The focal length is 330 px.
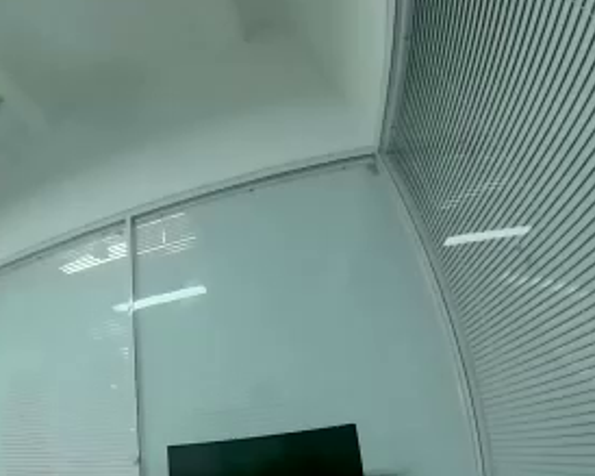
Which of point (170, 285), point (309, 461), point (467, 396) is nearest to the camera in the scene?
point (309, 461)

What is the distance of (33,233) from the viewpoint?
5.405 ft

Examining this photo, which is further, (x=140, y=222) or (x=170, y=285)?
(x=140, y=222)

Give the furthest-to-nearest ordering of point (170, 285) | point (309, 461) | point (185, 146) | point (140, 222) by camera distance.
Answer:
point (185, 146), point (140, 222), point (170, 285), point (309, 461)

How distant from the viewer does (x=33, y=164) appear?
200.0cm

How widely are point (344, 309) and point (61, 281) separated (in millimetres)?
1436

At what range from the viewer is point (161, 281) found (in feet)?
4.76

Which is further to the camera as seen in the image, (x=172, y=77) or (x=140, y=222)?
(x=172, y=77)

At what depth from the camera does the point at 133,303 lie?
1387 millimetres

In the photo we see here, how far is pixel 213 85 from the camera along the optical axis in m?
2.21

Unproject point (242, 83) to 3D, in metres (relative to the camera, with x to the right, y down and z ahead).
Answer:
(-0.302, -1.005, 2.193)

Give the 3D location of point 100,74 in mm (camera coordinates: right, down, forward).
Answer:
(-1270, -1271, 2136)

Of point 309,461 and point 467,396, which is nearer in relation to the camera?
point 309,461

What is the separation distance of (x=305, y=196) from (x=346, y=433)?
109.1 centimetres

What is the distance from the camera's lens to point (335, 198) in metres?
1.68

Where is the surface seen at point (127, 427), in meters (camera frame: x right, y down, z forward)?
(-0.673, 0.756, 1.063)

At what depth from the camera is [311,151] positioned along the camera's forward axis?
1830 mm

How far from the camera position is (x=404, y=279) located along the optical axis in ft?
4.76

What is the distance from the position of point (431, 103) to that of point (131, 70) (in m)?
1.99

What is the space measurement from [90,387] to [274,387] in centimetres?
84.1

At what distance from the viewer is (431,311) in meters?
1.37

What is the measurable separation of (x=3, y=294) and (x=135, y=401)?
118.3 centimetres

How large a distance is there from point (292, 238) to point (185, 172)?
2.339 feet
